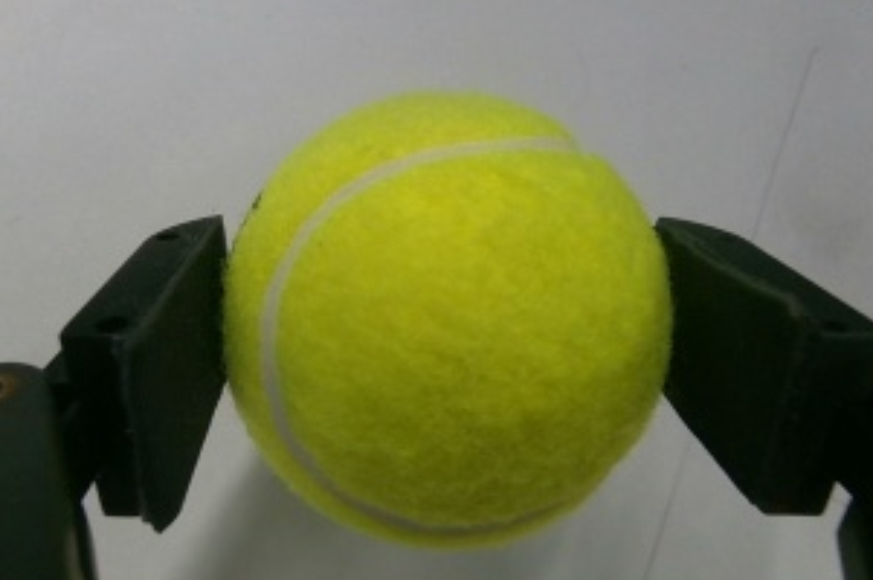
1. Ignore everything else; how wide is the tennis ball at (445, 311) in centimeters? A rough figure will do. Format: JSON
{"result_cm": 6}
